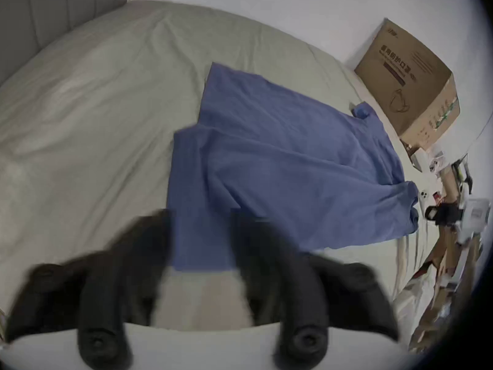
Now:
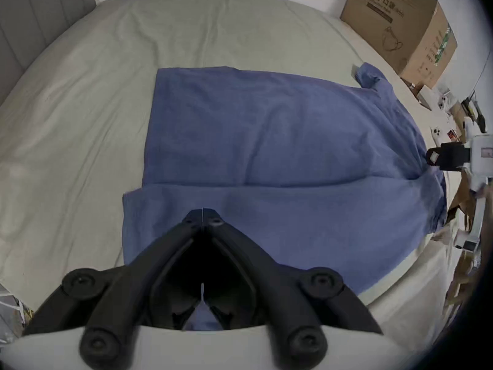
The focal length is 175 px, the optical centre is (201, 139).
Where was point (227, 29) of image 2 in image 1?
[261, 70]
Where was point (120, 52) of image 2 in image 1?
[154, 65]
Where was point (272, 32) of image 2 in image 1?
[300, 81]
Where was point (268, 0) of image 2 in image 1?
[294, 42]
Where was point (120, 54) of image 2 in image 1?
[155, 68]
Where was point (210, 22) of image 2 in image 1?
[246, 57]
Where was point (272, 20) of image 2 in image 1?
[299, 67]
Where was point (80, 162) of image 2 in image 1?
[103, 188]
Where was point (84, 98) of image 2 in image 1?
[111, 109]
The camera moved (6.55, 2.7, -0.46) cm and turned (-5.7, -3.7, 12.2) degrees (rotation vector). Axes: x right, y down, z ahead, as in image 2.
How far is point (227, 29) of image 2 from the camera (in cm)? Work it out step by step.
In image 1: (261, 70)
Lens distortion: too large to triangulate
Depth ≈ 36.5 cm
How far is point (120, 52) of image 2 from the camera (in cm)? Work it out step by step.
In image 1: (154, 65)
Lens distortion: too large to triangulate
Depth ≈ 30.6 cm
